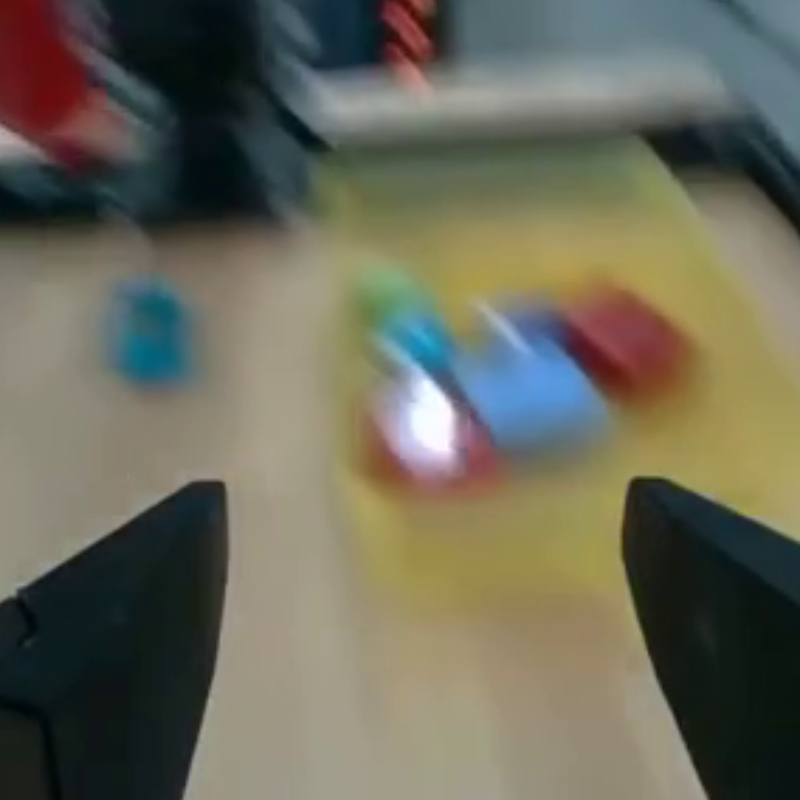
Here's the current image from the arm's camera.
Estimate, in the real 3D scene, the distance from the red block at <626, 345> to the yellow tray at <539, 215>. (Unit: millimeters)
Looks like 140 mm.
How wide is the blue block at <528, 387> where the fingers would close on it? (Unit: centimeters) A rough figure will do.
Close to 6 cm.
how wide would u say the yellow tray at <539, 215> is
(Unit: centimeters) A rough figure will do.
Around 20 cm across.
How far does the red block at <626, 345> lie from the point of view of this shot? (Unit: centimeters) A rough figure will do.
Its depth is about 44 cm.
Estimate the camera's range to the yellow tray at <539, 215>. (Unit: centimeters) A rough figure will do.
It's about 55 cm away.
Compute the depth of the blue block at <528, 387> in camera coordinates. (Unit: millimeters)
Roughly 415 mm from the viewpoint.
